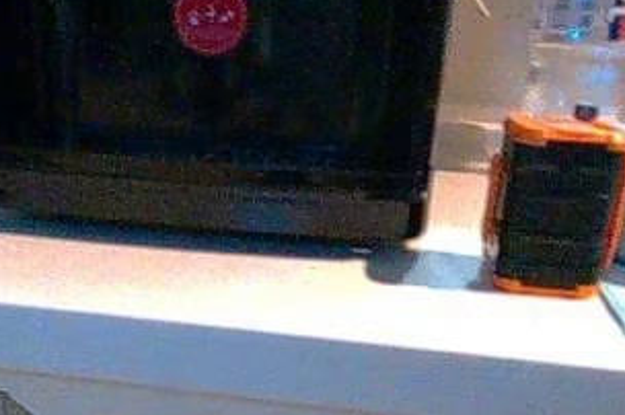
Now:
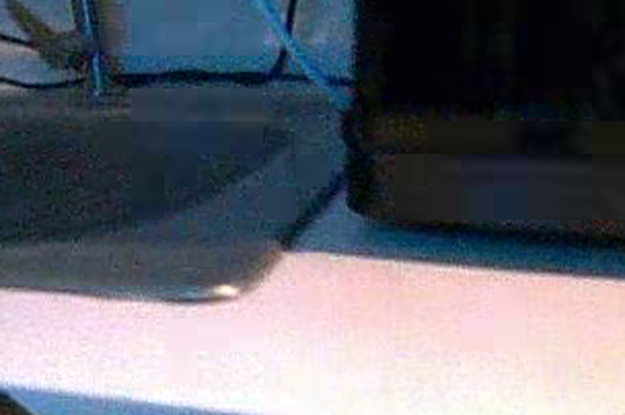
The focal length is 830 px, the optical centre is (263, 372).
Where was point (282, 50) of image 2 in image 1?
hidden
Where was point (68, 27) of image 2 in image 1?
out of view
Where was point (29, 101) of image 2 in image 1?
out of view
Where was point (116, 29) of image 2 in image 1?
out of view
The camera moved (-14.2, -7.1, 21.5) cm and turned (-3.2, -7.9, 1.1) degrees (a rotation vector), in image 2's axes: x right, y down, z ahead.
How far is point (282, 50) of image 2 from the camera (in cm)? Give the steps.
Same point in image 1: hidden, so can't triangulate
Depth by eye ≈ 64.3 cm
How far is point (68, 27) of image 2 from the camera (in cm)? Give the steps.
Same point in image 1: out of view, so can't triangulate
Depth by eye ≈ 68.7 cm
